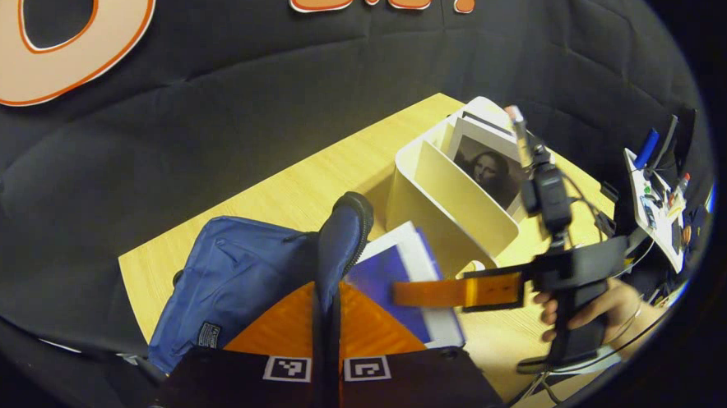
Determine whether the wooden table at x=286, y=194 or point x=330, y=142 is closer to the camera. wooden table at x=286, y=194
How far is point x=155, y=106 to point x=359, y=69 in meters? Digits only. 0.397
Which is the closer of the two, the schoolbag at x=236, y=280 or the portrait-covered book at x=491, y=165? schoolbag
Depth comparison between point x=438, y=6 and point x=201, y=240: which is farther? point x=438, y=6
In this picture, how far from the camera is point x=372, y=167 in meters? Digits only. 0.612
